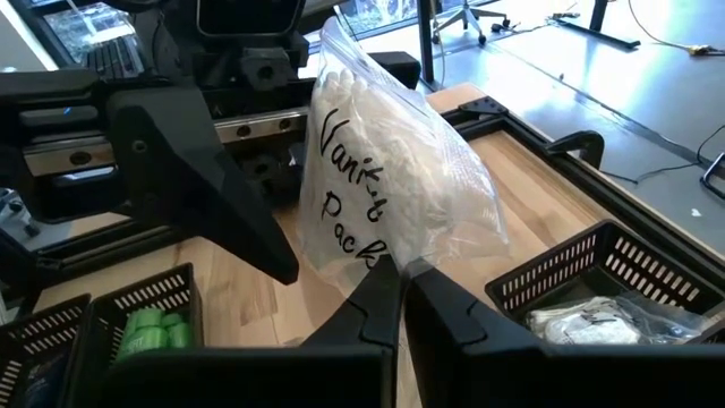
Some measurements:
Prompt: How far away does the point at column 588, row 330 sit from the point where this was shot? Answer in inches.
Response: About 11.4 inches.

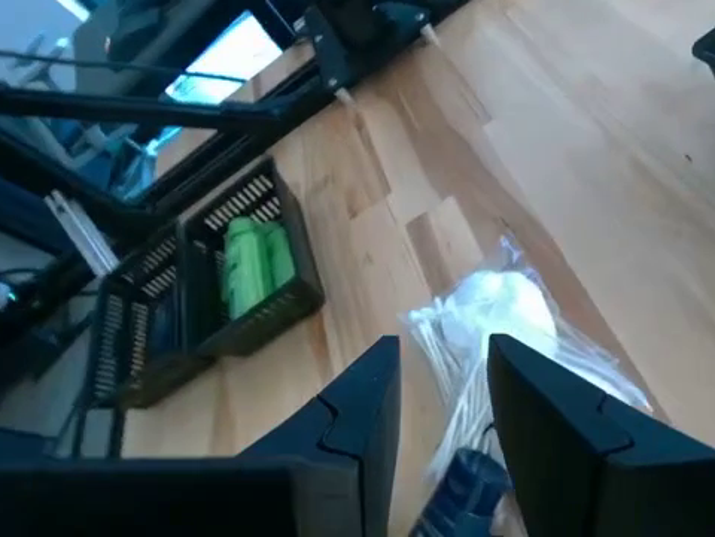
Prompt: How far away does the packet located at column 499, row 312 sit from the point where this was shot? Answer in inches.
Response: About 10.3 inches.

